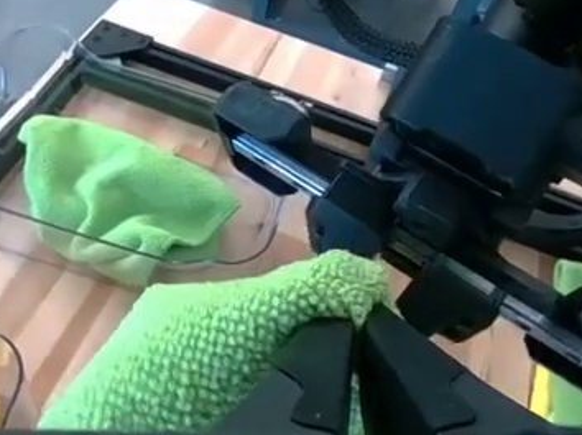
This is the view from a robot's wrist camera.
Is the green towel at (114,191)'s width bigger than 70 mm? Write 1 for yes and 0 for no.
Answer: 1
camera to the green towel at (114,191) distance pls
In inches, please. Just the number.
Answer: 16.1
